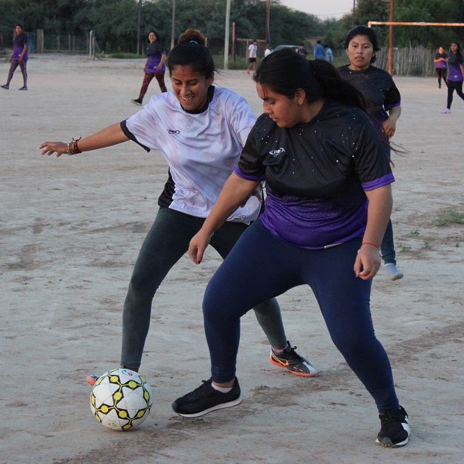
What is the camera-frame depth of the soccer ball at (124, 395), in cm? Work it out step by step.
Edge pixels: (120, 368), (120, 431)
Real span across the line of sight ≈ 27.9 cm
Apparent span = 431 - 368 = 63 px
Focal length ≈ 930 px
Depth = focal length * real span / apparent span = 930 * 27.9 / 63 = 411.9 cm
